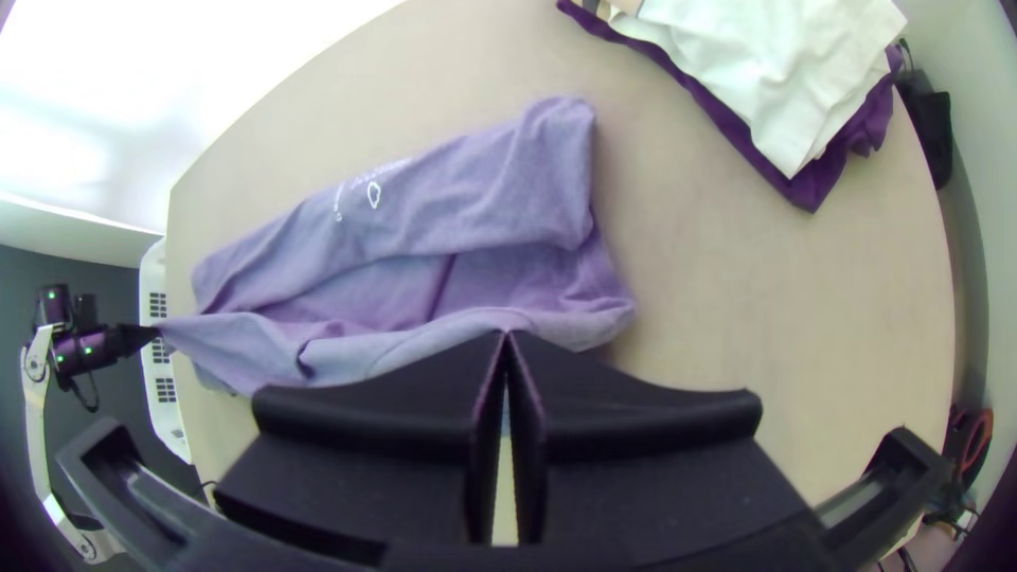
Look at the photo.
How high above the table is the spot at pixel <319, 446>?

~22 centimeters.

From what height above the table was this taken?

~26 centimeters.

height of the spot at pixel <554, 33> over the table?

~0 centimeters.

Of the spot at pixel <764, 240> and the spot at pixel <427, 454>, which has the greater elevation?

The spot at pixel <427, 454>.

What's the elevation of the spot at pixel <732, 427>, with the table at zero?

~21 centimeters.

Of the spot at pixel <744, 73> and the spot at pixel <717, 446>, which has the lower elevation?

The spot at pixel <744, 73>.

